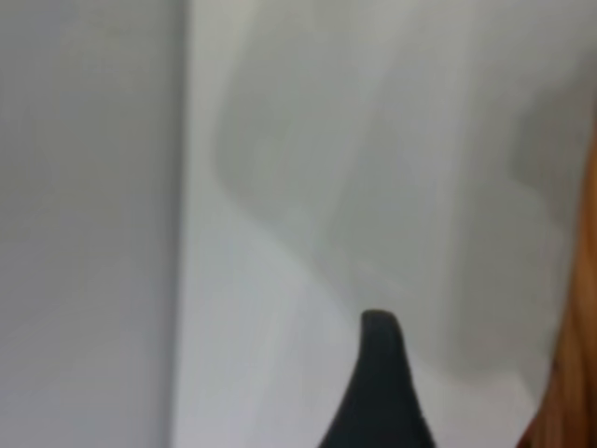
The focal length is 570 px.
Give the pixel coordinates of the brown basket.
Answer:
[574,383]

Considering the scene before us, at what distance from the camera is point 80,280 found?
1.011 ft

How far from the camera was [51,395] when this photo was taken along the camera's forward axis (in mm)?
297

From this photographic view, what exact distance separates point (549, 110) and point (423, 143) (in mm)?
54

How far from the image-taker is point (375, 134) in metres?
0.272

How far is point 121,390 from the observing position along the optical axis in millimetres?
326

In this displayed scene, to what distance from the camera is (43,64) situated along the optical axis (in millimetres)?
294

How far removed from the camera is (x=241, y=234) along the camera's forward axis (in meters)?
0.330

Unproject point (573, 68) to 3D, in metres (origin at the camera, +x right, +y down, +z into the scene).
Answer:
(0.103, -0.063, 0.222)

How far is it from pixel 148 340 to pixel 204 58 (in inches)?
6.85

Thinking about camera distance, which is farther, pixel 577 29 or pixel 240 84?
pixel 240 84

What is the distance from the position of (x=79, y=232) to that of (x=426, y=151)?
0.610 feet

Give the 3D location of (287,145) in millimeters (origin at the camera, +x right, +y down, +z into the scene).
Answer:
(-9, -46, 309)

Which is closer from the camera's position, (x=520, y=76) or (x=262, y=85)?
(x=520, y=76)

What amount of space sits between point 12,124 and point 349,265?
0.179 m

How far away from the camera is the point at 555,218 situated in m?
0.222

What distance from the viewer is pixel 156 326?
34.3 cm
